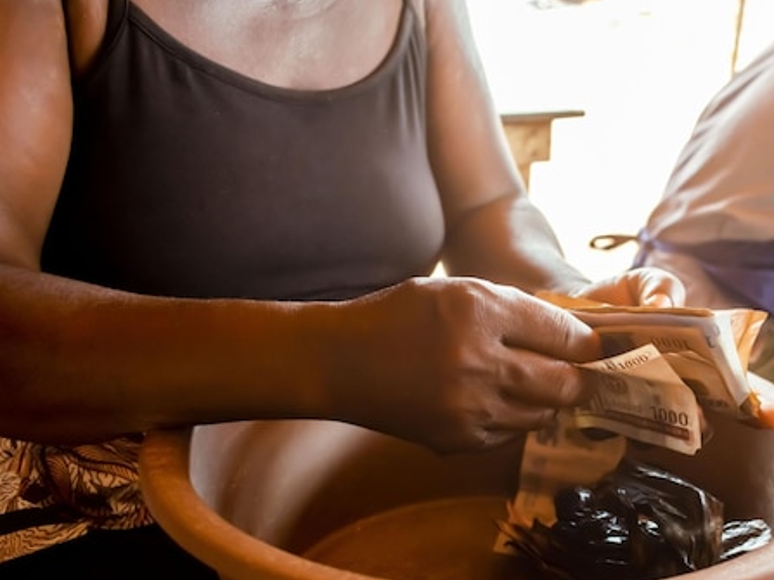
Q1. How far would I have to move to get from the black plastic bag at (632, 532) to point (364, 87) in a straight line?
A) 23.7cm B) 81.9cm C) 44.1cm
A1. C

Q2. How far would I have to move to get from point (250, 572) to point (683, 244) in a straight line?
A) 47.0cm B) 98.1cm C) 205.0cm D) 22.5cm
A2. B

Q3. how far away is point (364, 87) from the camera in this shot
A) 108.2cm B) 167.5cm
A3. A

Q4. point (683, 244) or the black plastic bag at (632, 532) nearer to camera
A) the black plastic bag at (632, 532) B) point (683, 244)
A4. A

